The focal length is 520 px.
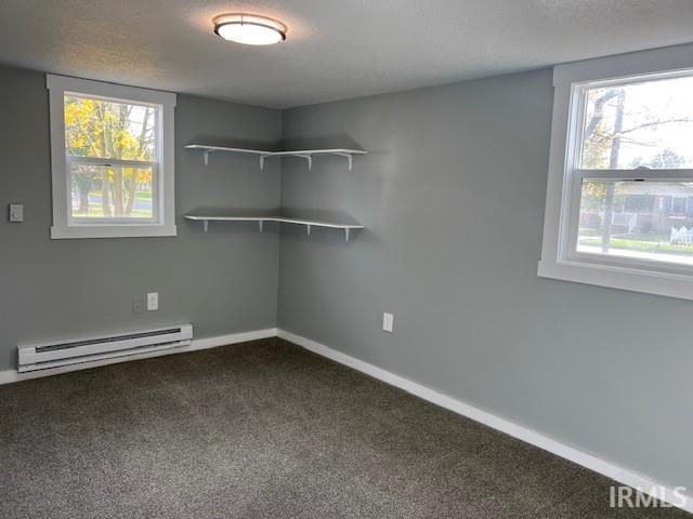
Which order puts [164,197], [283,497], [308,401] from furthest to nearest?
[164,197], [308,401], [283,497]

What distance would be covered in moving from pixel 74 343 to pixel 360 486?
98.3 inches

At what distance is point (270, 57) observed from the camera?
2877 mm

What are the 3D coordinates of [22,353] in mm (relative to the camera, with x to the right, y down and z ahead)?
(-2227, 643, 3566)

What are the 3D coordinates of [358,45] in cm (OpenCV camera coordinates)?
(6, -106, 258)

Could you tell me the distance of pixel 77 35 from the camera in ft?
8.38

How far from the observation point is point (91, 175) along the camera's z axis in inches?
152

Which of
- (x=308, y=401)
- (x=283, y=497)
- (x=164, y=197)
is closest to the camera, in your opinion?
(x=283, y=497)

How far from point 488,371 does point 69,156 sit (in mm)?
3248

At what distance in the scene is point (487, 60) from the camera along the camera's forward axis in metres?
2.74

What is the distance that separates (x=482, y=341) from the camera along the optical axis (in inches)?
128

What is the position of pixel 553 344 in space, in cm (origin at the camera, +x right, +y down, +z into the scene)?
(116, 47, 290)

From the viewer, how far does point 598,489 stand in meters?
2.56

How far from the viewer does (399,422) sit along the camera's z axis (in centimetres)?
321

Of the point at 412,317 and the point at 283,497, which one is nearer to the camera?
the point at 283,497

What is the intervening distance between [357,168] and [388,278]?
2.94 ft

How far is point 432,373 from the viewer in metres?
3.58

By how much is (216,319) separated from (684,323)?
3482 millimetres

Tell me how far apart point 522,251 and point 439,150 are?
34.9 inches

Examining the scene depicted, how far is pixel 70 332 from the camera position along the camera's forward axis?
3.84m

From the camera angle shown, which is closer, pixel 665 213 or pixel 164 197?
pixel 665 213

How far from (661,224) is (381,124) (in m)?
1.97

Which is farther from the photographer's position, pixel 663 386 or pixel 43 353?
pixel 43 353
